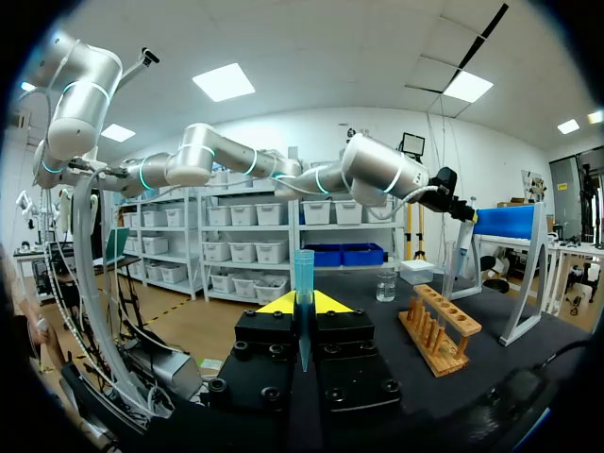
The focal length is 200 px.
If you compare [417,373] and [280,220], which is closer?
[417,373]

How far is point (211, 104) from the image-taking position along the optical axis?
7.394 feet

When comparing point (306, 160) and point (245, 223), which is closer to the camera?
point (245, 223)

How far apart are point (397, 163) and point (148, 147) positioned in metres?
4.603

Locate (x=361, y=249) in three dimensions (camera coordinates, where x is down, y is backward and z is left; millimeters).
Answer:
(347, -2268, -658)

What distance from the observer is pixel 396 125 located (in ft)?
8.009

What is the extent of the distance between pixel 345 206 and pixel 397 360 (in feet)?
5.580

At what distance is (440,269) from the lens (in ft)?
2.244

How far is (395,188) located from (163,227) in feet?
9.291

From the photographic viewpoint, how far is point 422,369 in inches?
8.54

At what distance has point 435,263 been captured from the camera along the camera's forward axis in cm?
232.9

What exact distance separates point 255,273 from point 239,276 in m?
0.220

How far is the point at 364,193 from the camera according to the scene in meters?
0.439

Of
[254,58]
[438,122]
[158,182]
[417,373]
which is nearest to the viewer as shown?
[417,373]

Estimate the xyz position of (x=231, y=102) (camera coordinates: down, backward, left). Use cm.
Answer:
(-164.6, -229.6, 103.9)

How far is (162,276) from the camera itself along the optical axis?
95.13 inches

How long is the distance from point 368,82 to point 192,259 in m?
3.260

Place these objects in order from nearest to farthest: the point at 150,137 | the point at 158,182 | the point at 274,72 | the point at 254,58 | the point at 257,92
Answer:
1. the point at 158,182
2. the point at 254,58
3. the point at 274,72
4. the point at 257,92
5. the point at 150,137

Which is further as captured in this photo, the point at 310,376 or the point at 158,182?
the point at 158,182

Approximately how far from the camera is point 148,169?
1.635 feet

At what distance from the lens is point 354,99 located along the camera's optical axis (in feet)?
7.687

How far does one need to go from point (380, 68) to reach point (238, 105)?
1.958 meters

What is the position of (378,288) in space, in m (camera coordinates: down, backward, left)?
(0.206, -0.550, -0.220)
